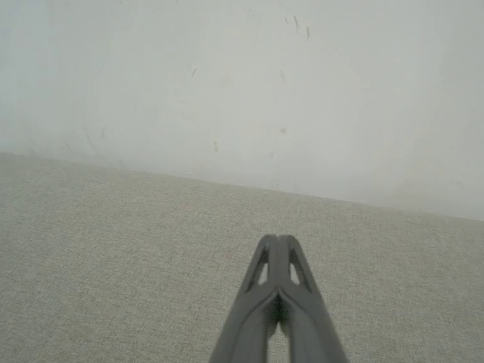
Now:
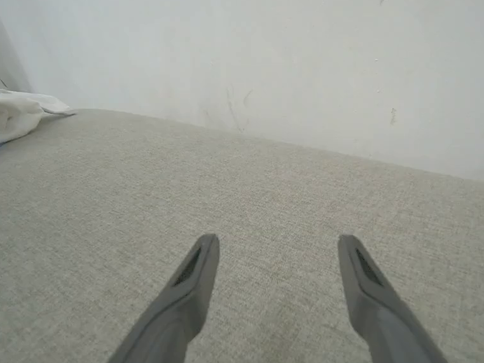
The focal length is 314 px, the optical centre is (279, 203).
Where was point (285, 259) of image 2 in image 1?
[134, 244]
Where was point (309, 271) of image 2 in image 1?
[146, 247]
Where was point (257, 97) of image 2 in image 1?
[113, 132]
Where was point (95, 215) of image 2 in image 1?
[11, 238]
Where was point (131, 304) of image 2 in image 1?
[55, 275]
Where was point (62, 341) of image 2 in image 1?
[22, 296]
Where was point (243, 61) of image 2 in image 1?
[97, 105]
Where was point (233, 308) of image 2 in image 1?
[109, 267]
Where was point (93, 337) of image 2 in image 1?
[39, 291]
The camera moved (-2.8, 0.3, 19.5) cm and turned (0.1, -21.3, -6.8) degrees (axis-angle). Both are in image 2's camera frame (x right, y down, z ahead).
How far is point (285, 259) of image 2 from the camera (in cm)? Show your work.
Same point in image 1: (134, 244)
Lens distortion: small
With the camera's turn undone = (134, 244) rotated by (-0.1, 21.3, 6.8) degrees = (256, 231)
Shift in x = 256 - 285 = -29 px
Pixels from centre = 256 - 279 = -23 px
Depth = (focal length * move right - pixels from centre * move ahead) / shift = (314 * (-2.8) - (-23) * 19.5) / (-29) = (-879.2 - (-448.5)) / (-29) = -430.7 / (-29) = 14.9 cm
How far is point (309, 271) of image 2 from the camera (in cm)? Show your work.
Same point in image 1: (146, 247)
Lens distortion: small
With the camera's turn undone = (146, 247) rotated by (-0.1, 21.3, 6.8) degrees = (266, 236)
Shift in x = 266 - 309 = -43 px
Pixels from centre = 266 - 279 = -13 px
Depth = (focal length * move right - pixels from centre * move ahead) / shift = (314 * (-2.8) - (-13) * 19.5) / (-43) = (-879.2 - (-253.5)) / (-43) = -625.7 / (-43) = 14.6 cm
